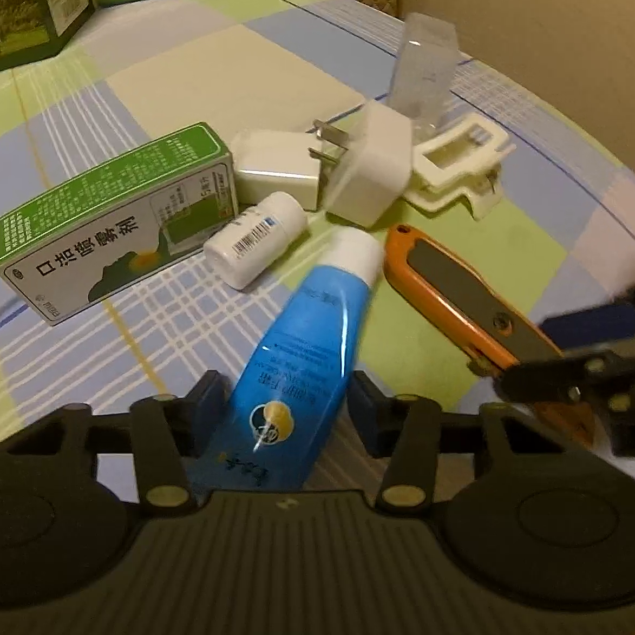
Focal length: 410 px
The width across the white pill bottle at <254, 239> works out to 3cm.
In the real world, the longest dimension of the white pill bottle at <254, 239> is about 5cm.
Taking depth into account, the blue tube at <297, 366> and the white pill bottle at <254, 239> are 6cm apart.
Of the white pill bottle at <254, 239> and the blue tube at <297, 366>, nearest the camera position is the blue tube.
